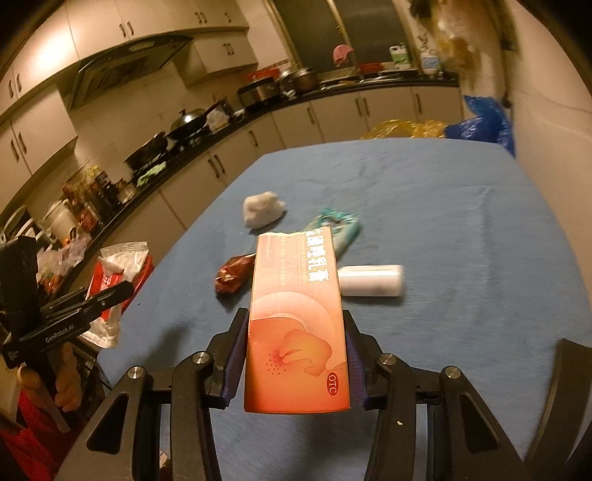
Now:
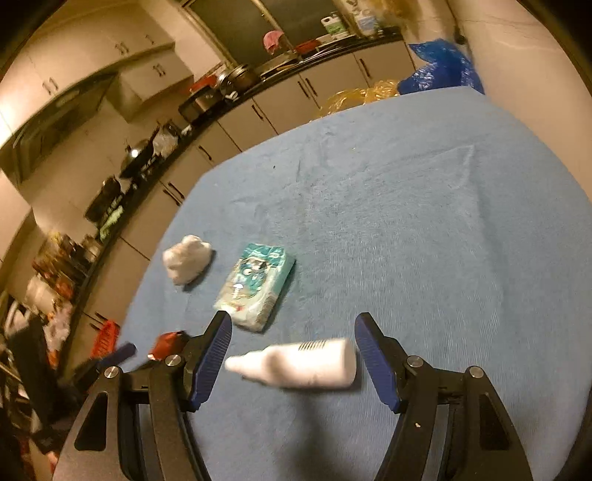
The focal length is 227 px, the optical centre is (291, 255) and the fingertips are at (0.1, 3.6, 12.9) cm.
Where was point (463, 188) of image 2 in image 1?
[476, 210]
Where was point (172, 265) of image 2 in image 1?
[253, 208]
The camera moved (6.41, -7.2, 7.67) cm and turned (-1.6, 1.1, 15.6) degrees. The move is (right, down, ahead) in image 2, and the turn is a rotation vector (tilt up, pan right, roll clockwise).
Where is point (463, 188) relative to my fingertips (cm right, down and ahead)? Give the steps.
In image 1: (476, 210)
Lens distortion: too large to triangulate
Depth by eye: about 15.7 cm
Right of the camera: about 15.7 cm
Down from the camera: about -6.1 cm
Offset = (right, down, depth) - fingertips = (15.7, -6.1, 15.7) - (0.1, 3.6, 12.9) = (15.6, -9.7, 2.8) cm
Between the fingers? no
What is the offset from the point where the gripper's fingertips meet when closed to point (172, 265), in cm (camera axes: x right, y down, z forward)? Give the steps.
In image 1: (253, 208)
Lens distortion: too large to triangulate
Depth by eye: about 24.9 cm
Right of the camera: about -14.5 cm
Down from the camera: about 1.2 cm
Offset = (right, down, depth) - fingertips = (-14.5, 1.2, 24.9) - (0.1, 3.6, 12.9) = (-14.6, -2.4, 12.0) cm
Between the fingers? no
